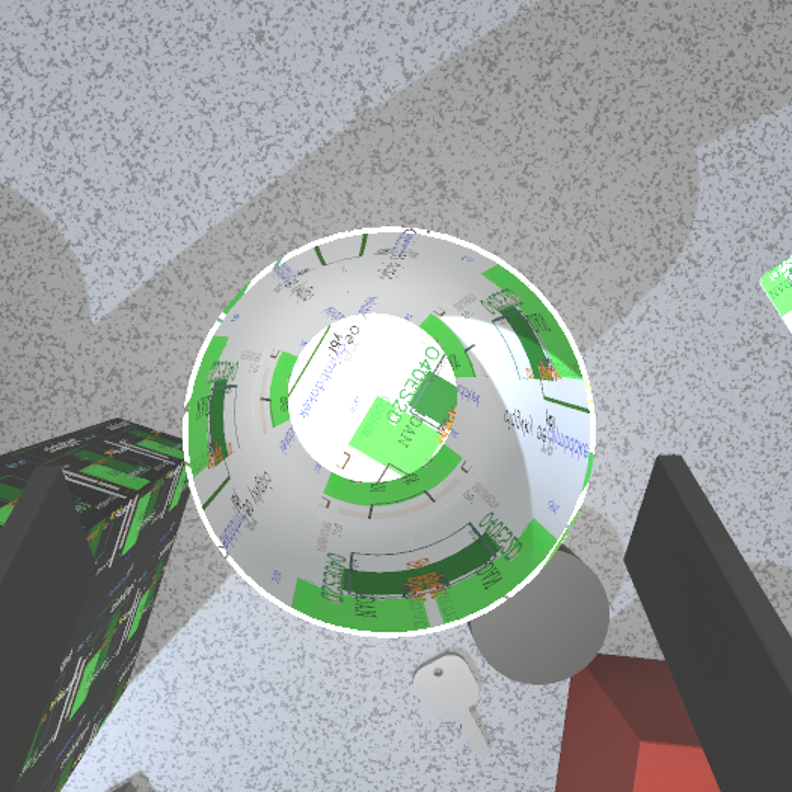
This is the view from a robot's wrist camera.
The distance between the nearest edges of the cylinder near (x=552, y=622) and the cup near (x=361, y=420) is 0.036m.
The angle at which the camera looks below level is 84°.
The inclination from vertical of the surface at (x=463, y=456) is 14°.
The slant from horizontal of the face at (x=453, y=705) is 1°.
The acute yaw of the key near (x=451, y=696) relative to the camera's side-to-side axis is 62°.
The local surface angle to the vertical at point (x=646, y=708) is 0°.
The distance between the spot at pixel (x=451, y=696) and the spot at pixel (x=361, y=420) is 0.121m.
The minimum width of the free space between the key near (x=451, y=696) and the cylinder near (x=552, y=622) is 0.009m.
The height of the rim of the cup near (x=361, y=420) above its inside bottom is 0.110m.
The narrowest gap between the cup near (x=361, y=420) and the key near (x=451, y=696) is 0.072m.
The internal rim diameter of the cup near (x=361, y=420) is 0.096m.
